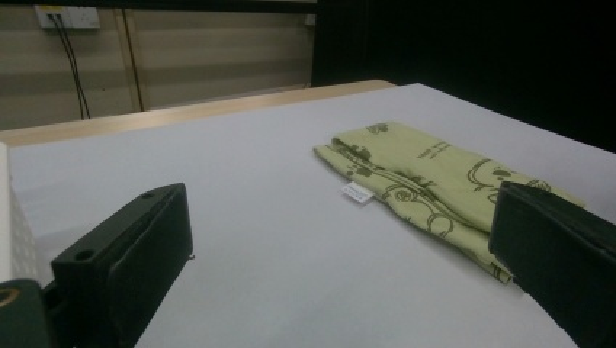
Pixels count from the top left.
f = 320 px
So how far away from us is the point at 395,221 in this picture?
280 mm
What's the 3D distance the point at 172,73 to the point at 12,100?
552 mm
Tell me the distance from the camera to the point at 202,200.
274 mm
